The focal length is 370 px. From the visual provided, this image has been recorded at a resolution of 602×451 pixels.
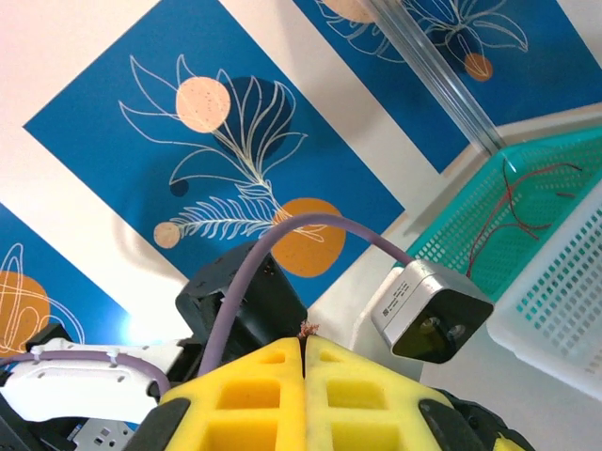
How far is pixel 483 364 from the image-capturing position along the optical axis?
512 mm

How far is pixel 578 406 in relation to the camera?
1.269 feet

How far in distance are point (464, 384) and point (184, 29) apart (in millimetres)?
747

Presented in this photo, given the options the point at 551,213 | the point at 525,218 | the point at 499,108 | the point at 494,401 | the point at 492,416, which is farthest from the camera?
the point at 499,108

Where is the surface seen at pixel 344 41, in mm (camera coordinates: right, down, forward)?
(90, -365, 729)

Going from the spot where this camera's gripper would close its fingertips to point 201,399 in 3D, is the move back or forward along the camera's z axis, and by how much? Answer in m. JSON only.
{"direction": "back", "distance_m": 0.030}

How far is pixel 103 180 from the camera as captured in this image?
0.674 metres

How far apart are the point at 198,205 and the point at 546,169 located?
25.14 inches

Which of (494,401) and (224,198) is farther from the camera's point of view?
(224,198)

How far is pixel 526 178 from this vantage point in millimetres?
701

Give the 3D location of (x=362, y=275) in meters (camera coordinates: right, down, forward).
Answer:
(0.134, 0.106, 0.783)

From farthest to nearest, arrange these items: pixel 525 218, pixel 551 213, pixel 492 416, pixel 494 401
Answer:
pixel 525 218 → pixel 551 213 → pixel 494 401 → pixel 492 416

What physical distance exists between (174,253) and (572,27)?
0.722 m

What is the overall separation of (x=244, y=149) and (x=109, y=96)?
0.257 m

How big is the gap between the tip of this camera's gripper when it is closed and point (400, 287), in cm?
8.7

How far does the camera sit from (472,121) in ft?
2.532

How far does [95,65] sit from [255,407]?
752 mm

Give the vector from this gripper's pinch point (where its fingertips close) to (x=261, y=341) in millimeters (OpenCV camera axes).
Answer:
(-23, 34, 121)

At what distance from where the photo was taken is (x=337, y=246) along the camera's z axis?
76.6 cm

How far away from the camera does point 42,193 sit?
657mm

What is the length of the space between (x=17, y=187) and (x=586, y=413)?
879 millimetres

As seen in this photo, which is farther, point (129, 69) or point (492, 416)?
point (129, 69)

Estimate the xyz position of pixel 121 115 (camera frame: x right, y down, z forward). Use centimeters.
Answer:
(-32.3, -20.2, 66.9)

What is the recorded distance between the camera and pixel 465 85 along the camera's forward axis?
2.431ft

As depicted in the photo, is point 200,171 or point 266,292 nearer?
point 266,292

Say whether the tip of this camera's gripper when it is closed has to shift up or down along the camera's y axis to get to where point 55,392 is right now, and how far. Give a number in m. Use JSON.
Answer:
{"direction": "down", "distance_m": 0.110}

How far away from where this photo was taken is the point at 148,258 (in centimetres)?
70.2
